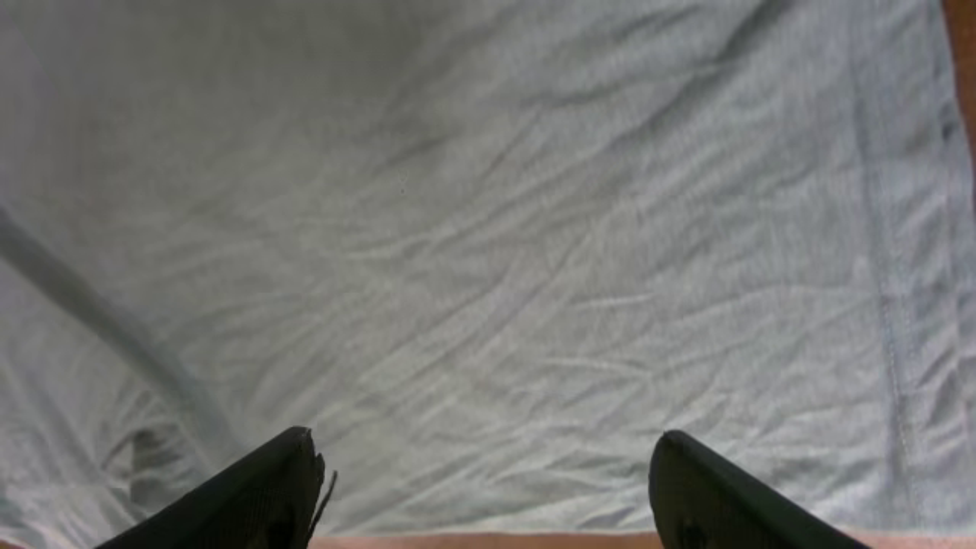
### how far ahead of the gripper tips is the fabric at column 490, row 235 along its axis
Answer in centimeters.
13 cm

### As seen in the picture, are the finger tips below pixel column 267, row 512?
no

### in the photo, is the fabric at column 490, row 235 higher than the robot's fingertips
yes

